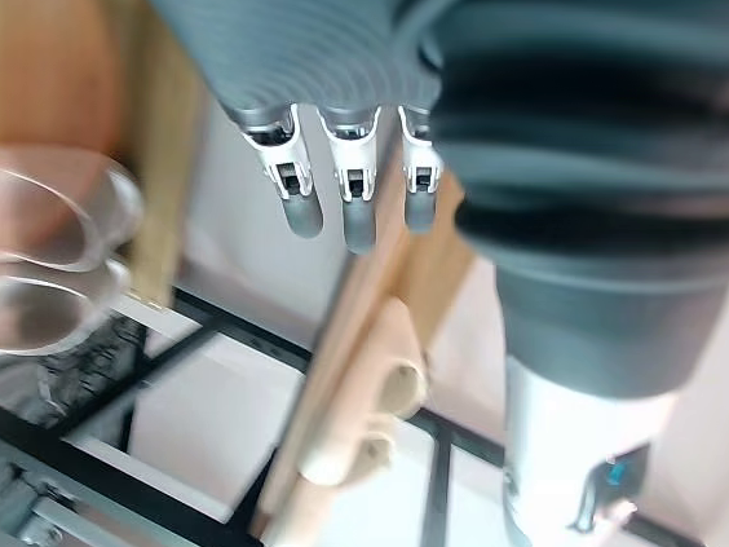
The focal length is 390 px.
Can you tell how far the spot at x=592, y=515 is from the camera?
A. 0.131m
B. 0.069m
B.
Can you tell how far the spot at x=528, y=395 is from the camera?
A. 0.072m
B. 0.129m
A.
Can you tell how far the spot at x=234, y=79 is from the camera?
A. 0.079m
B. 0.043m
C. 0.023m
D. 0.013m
A.
